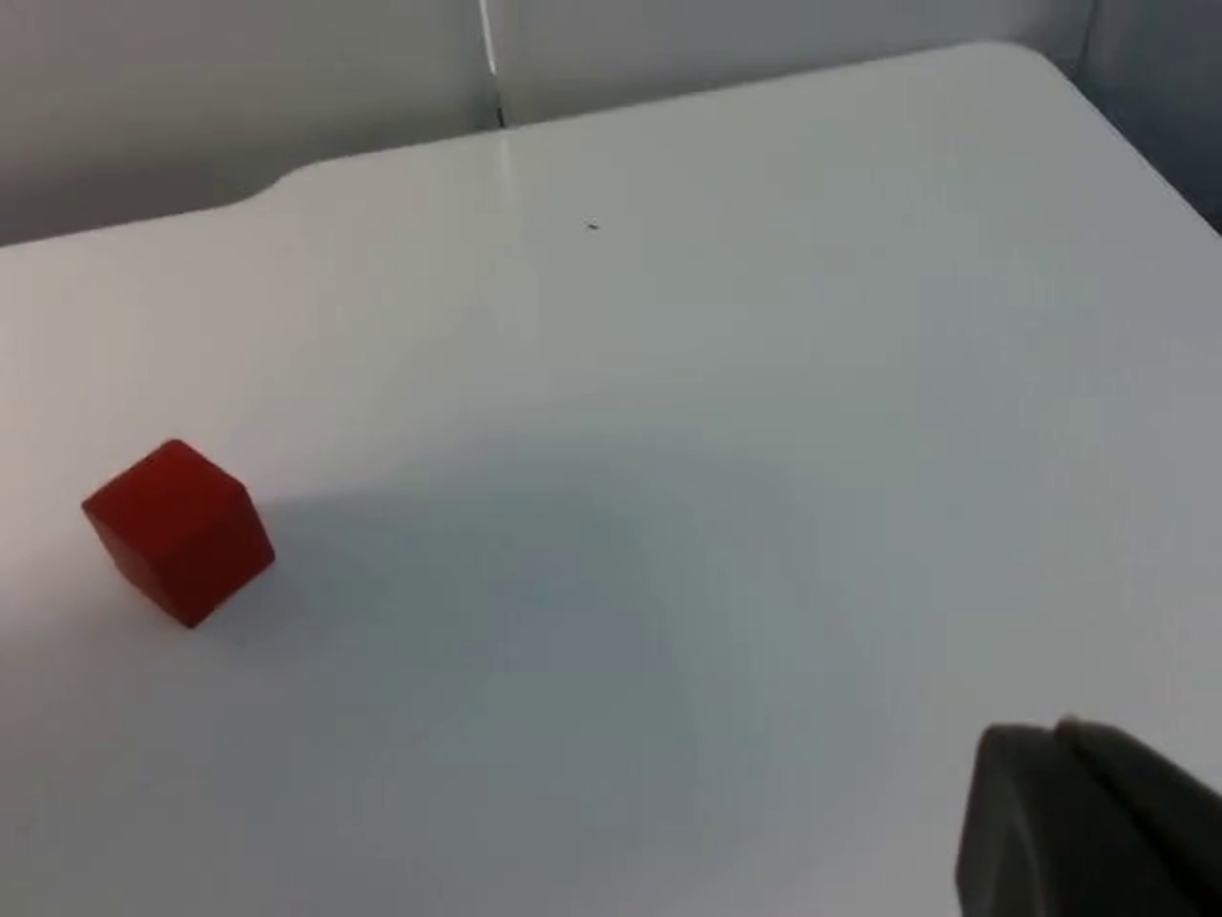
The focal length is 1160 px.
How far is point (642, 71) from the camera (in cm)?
75.8
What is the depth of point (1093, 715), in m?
0.45
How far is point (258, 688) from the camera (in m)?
0.48
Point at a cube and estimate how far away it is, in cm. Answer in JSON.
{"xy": [182, 533], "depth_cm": 47.1}
